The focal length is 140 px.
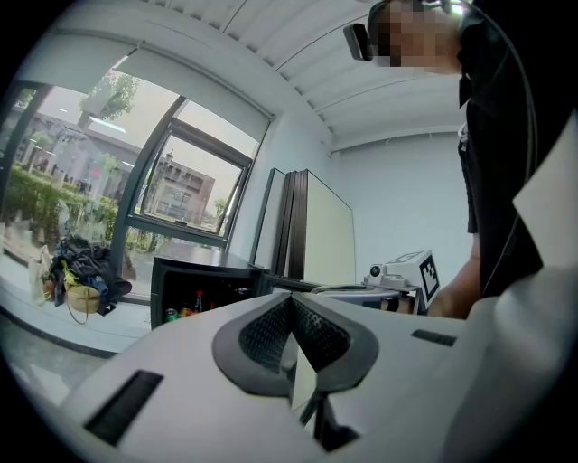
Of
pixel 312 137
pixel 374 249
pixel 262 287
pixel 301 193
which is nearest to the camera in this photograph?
pixel 262 287

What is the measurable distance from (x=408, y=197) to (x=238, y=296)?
1.673 meters

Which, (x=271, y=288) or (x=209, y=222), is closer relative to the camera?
(x=271, y=288)

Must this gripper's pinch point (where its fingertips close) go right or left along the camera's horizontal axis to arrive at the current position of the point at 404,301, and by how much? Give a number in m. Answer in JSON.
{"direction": "right", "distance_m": 0.140}

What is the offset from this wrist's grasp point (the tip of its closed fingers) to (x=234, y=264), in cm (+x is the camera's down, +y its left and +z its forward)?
(8.0, 21.7, 37.9)

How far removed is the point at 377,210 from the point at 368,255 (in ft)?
1.645

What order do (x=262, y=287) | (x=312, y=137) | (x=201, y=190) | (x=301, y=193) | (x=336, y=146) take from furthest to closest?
(x=336, y=146) → (x=312, y=137) → (x=201, y=190) → (x=301, y=193) → (x=262, y=287)

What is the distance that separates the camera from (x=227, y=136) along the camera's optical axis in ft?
3.604

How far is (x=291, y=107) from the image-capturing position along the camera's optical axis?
1.242 metres

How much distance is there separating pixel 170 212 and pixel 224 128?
36.26 inches

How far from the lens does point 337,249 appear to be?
1117mm

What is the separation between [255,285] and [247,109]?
1.638 metres

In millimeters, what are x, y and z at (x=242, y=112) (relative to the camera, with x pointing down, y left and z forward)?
(-1191, 476, 1095)

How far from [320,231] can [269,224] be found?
39.0cm

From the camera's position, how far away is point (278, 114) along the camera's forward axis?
4.221ft

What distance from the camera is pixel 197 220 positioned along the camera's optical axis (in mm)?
1105

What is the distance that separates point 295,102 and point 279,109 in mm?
219

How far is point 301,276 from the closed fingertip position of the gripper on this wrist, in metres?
0.702

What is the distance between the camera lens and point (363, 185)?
1496 mm

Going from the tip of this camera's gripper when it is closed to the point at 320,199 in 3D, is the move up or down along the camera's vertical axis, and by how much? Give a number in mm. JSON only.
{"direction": "up", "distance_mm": 289}

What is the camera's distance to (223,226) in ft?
4.057

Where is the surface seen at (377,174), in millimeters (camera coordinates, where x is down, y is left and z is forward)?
(-648, -1052, 1389)

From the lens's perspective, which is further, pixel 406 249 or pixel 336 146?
pixel 336 146

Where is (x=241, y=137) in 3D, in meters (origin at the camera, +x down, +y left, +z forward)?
(-0.948, 0.488, 1.198)

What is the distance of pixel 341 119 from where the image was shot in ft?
4.703

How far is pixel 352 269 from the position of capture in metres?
1.299

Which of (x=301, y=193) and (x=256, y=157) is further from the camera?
(x=256, y=157)
